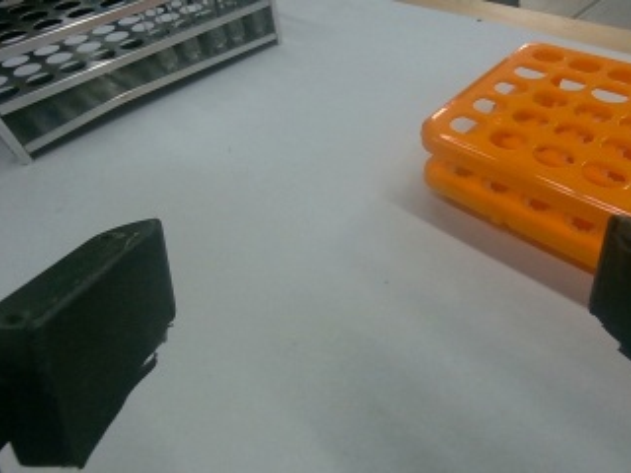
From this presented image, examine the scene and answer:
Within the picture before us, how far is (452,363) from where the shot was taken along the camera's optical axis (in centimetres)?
17.4

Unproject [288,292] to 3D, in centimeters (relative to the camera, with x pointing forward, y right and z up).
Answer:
(21.0, -1.2, -2.7)

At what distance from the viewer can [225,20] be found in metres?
0.368

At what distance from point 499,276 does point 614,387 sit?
0.211ft

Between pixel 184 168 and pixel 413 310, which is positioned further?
pixel 184 168

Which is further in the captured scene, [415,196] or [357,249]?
[415,196]

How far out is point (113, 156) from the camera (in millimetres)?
312

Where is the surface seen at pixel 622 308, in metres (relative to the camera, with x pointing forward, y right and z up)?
(0.075, 0.057, -0.013)

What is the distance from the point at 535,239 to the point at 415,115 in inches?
5.26

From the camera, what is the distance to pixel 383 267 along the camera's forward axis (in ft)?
0.700

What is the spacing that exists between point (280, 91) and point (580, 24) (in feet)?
1.064

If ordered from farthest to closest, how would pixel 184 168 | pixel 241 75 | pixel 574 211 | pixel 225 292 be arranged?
pixel 241 75 → pixel 184 168 → pixel 225 292 → pixel 574 211

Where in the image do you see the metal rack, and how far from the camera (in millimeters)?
[81, 67], 322 millimeters

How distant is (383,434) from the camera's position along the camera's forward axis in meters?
0.159

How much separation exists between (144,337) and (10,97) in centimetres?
30.0

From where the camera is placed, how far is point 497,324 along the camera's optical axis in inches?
7.22

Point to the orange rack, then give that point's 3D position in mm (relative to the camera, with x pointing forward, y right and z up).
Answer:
(624,138), at (185, 142, 45)

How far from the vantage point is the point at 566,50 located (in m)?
0.246

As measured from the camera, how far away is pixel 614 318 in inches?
3.01
